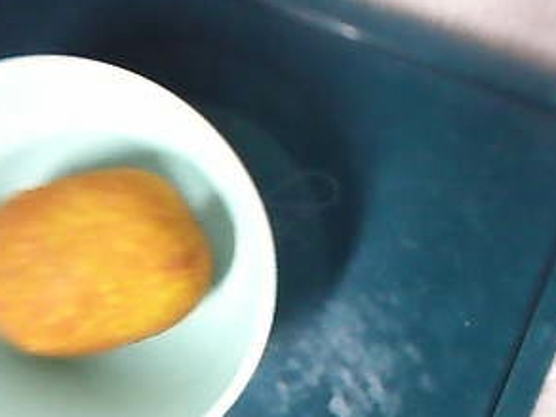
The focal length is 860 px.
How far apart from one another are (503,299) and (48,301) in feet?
0.481

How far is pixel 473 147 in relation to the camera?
0.936ft

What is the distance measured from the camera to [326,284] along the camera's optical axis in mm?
294

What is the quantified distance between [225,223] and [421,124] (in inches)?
2.90

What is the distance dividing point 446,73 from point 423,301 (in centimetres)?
7.7

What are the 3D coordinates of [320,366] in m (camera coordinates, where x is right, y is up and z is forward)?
(0.015, -0.055, 0.295)

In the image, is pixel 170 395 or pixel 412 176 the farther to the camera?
pixel 412 176

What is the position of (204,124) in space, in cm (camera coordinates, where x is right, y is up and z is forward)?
(-2.0, 2.3, 24.1)

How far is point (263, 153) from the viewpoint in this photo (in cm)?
29.7

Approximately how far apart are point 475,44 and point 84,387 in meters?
0.168

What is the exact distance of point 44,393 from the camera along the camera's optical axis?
27.2 cm

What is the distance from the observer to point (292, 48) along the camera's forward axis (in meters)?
0.294

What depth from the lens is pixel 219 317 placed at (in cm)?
27.0

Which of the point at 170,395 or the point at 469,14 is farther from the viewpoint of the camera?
the point at 469,14

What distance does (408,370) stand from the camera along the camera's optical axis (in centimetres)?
29.0

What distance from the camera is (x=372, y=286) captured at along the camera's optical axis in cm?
29.1

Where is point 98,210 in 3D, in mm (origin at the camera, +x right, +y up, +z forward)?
(-53, -1, 264)

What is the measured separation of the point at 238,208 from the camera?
24.4 cm

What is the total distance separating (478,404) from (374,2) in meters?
0.140

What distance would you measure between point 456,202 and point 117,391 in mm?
127
